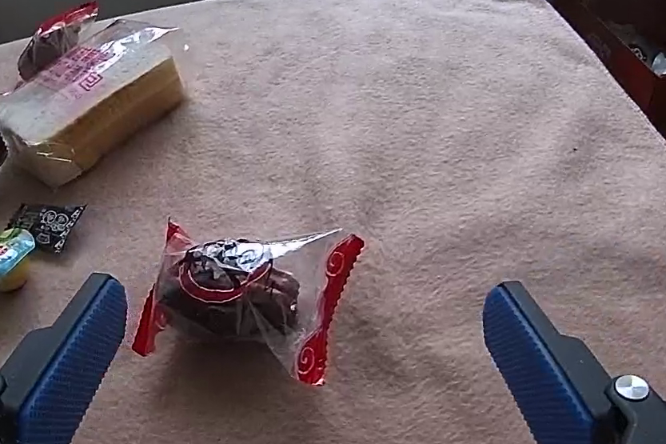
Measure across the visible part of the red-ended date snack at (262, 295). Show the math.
Actual span ~ 6.1 cm
Endpoints: (157, 277), (335, 309)
Span in pixels = sqrt((335 - 157)**2 + (309 - 277)**2) = 181 px
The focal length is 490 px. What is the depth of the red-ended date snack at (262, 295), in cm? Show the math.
Distance from the camera = focal length * actual span / span in pixels = 490 * 6.1 / 181 = 16.5 cm
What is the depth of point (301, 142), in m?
0.247
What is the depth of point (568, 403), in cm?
6.7
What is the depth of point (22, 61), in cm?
28.8
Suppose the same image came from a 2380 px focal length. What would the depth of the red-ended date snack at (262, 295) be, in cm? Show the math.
Distance from the camera = focal length * actual span / span in pixels = 2380 * 6.1 / 181 = 80.2 cm
